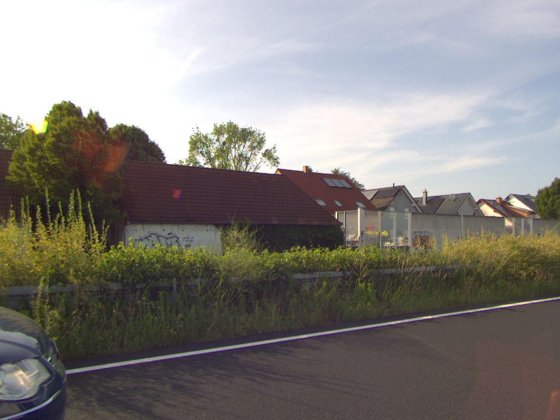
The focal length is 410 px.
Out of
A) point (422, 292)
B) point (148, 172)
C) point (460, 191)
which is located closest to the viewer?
point (422, 292)

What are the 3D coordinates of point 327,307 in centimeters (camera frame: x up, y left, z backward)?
(-163, -82, -709)

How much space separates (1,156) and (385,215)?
43.5 meters

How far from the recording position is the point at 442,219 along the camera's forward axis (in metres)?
41.5

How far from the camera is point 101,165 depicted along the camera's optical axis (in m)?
21.0

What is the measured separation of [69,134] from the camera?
20.3 m

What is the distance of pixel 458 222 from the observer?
141 ft

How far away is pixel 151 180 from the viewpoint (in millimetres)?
26111

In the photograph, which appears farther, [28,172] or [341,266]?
[28,172]

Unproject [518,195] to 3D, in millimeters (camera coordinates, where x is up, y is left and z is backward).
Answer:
(2453, -43277, -78699)

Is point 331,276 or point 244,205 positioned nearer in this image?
point 331,276

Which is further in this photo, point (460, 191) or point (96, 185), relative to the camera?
point (460, 191)

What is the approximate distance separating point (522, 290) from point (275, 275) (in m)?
6.92

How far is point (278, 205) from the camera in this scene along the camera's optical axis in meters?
30.6

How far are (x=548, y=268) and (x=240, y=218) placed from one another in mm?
18553

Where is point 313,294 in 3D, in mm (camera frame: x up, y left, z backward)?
(-1414, -564, -7049)

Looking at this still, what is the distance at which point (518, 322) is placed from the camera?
23.0 ft

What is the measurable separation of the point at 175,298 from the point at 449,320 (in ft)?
14.8

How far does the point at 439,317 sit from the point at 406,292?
1358 mm

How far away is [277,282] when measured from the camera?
290 inches

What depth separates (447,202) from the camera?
63242 millimetres

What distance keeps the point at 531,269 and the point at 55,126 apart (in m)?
21.6

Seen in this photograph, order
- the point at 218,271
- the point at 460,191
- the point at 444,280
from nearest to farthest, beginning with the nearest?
the point at 218,271 → the point at 444,280 → the point at 460,191
